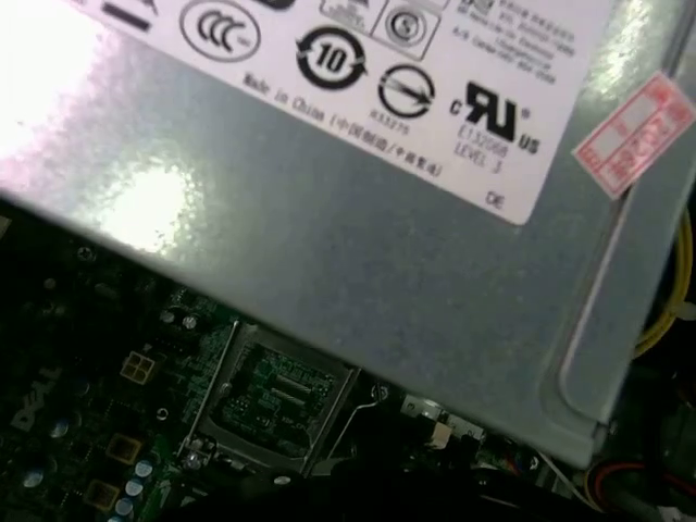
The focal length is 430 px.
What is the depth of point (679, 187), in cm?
4.6
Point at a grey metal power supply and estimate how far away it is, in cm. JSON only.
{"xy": [327, 240], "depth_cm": 4.1}
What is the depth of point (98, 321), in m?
0.171
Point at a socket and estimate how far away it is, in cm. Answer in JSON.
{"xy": [266, 397], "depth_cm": 17.6}
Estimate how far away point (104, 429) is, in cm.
16.7
